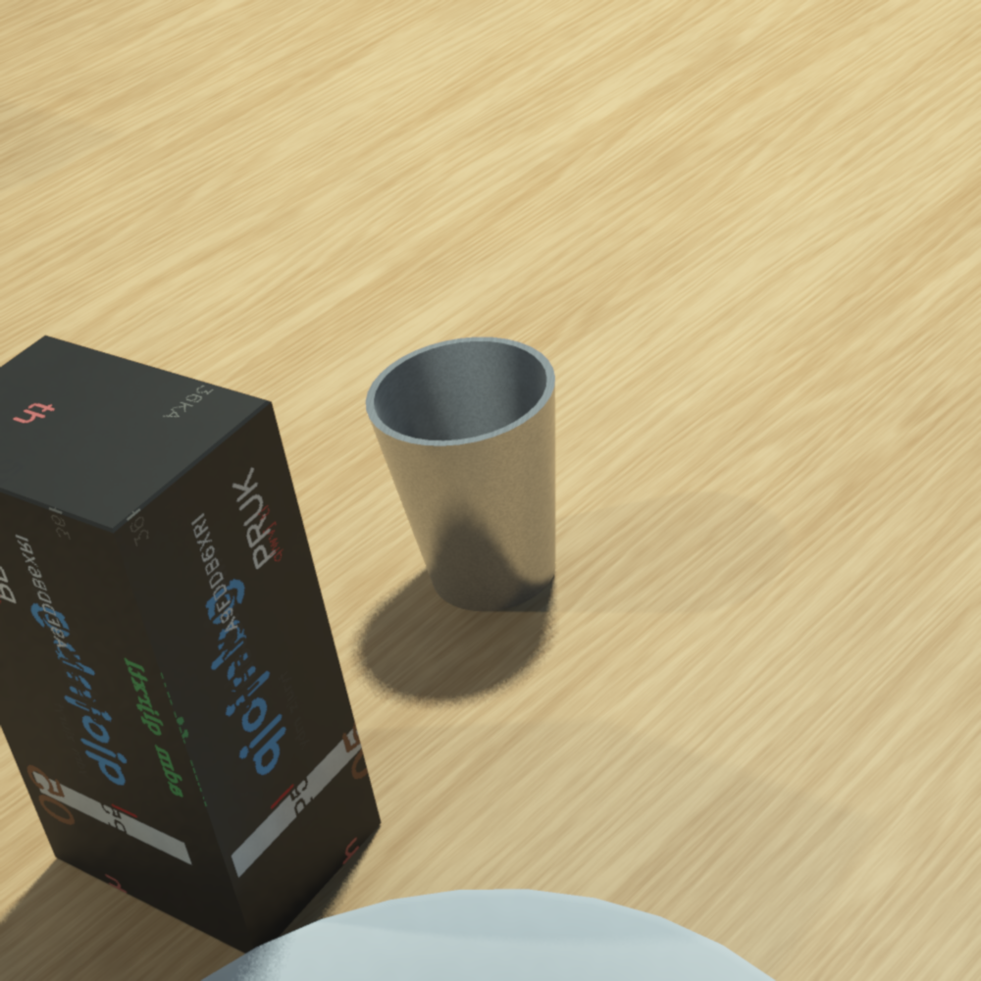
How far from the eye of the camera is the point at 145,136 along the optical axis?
108.5 cm

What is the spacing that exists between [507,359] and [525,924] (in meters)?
0.224

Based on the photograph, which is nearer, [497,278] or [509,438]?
[509,438]

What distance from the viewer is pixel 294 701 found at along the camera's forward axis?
0.563 m

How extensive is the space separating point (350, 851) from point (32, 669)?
0.124 meters

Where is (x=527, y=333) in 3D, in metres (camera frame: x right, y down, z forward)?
(0.017, -0.072, 0.853)

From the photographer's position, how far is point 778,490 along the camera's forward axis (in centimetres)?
73.2

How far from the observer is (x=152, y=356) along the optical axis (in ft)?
2.902

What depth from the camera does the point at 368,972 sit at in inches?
21.76

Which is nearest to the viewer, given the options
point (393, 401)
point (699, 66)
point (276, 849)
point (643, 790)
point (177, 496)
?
point (177, 496)

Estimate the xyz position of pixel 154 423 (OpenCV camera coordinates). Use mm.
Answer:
(-93, -19, 517)

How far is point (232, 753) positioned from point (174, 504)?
8.8cm

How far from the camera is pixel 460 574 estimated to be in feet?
2.257

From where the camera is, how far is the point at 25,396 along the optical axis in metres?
0.538

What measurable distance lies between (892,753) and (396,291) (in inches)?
15.12

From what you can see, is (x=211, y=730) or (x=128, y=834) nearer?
(x=211, y=730)

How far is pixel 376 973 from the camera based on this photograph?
0.552 metres
